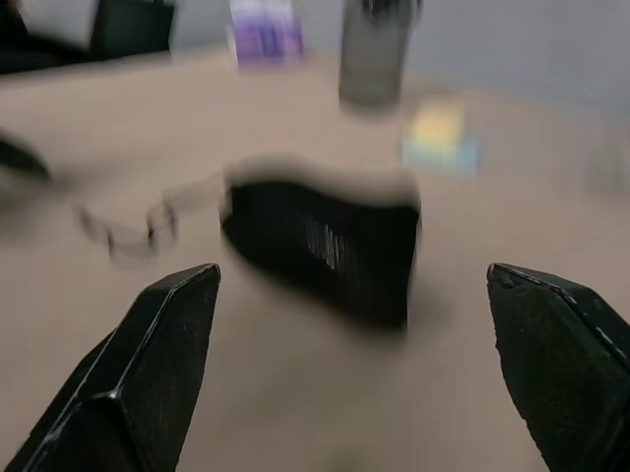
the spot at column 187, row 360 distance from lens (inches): 3
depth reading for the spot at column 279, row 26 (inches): 28
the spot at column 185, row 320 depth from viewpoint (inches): 3
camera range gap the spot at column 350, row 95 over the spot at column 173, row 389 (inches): 17
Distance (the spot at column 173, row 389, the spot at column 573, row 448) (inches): 3
